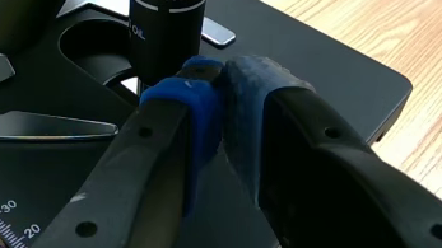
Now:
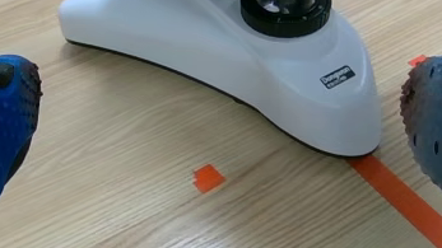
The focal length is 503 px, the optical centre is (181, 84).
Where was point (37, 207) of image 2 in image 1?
out of view
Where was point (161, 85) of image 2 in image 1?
out of view
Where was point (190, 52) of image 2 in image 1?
out of view
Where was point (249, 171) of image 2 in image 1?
out of view
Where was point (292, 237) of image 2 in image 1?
out of view
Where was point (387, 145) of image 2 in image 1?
out of view
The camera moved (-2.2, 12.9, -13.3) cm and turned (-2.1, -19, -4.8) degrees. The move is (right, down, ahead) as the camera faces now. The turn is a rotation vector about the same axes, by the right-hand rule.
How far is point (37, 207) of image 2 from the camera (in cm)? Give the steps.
Match in image 1: out of view, so can't triangulate
Depth ~ 35.2 cm
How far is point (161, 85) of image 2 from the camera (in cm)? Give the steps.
Match in image 1: out of view, so can't triangulate
Depth ~ 43.1 cm
